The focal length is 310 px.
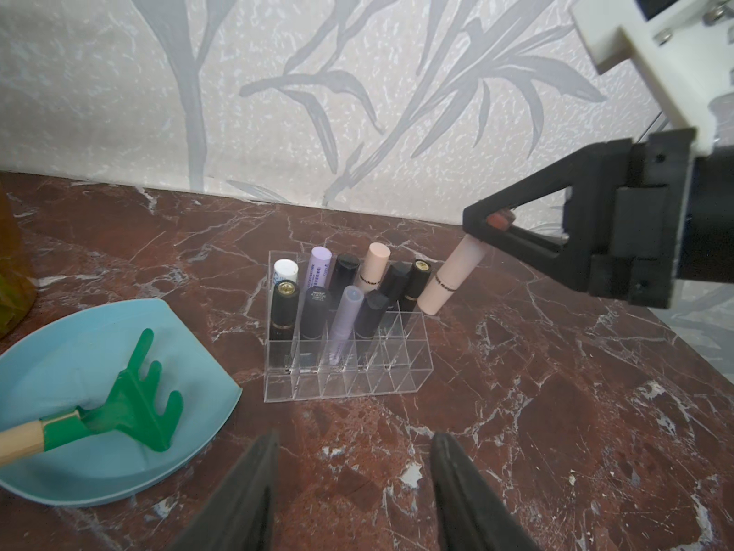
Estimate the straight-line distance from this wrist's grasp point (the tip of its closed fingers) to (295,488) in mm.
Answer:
157

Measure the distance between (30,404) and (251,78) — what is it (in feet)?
1.269

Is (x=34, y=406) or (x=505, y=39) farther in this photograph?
(x=505, y=39)

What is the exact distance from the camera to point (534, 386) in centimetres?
35.8

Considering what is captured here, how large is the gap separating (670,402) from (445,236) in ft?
1.173

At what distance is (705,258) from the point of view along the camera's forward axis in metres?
0.136

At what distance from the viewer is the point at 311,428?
9.74 inches

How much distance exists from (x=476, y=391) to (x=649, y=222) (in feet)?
0.791

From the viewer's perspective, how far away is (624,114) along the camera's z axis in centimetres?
60.2

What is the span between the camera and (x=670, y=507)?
302 mm

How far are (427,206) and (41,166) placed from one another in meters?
0.591

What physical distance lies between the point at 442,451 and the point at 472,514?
0.78 inches

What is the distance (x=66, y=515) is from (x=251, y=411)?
112mm

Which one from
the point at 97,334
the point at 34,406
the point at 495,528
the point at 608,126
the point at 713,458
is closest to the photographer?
the point at 495,528

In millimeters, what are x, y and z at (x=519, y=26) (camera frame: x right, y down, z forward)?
(219, -336, 454)

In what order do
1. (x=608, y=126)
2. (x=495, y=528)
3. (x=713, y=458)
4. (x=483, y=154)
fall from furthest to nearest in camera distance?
1. (x=608, y=126)
2. (x=483, y=154)
3. (x=713, y=458)
4. (x=495, y=528)

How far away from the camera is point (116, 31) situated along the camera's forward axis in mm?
331

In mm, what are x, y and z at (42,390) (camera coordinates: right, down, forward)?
(-228, 75, 205)

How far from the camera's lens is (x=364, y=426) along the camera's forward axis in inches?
10.32

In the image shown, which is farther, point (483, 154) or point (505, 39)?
point (483, 154)

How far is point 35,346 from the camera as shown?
0.687 feet

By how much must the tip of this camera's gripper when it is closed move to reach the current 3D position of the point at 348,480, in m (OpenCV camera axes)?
(-0.010, 0.092, 0.134)

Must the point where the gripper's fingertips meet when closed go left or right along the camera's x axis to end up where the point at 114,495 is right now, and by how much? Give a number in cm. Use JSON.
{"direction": "left", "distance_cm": 13.6}

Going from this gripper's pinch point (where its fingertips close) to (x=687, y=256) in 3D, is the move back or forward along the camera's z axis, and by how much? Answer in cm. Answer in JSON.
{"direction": "forward", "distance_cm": 4.4}

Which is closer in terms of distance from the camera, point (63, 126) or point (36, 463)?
point (36, 463)

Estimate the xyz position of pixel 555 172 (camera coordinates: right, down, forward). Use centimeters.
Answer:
(9.7, -5.0, 16.4)

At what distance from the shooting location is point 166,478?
0.641 feet
